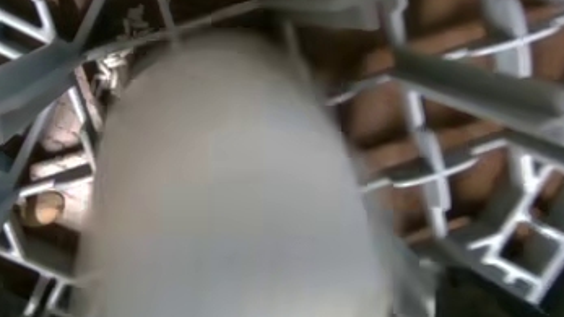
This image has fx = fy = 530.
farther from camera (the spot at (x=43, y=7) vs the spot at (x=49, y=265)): the spot at (x=49, y=265)
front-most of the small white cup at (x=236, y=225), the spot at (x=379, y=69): the small white cup at (x=236, y=225)
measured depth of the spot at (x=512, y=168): 9 inches
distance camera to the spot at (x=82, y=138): 7 inches
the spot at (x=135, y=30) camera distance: 7 inches
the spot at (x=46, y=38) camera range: 6 inches
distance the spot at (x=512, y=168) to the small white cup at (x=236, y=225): 6 inches
